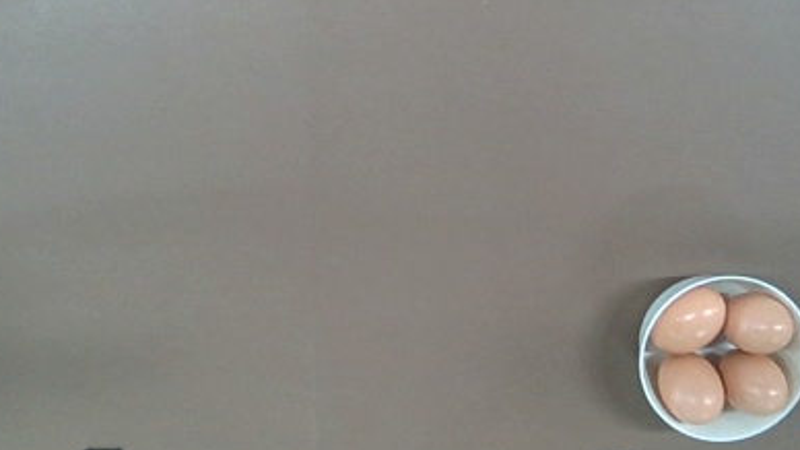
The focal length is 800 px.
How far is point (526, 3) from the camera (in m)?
0.554
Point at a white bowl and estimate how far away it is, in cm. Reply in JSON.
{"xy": [732, 426], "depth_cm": 55.2}
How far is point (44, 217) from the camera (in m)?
0.581
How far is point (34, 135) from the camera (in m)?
0.572
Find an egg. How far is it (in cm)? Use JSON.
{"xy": [691, 320], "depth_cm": 54.0}
